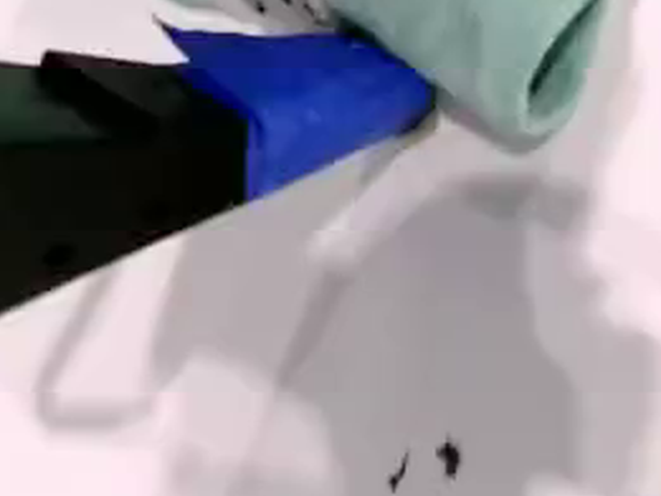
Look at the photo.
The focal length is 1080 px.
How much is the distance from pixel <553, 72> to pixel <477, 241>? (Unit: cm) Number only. 2.2
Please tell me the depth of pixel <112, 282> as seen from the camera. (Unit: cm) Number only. 15.8
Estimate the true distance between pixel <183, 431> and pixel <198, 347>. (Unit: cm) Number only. 1.2
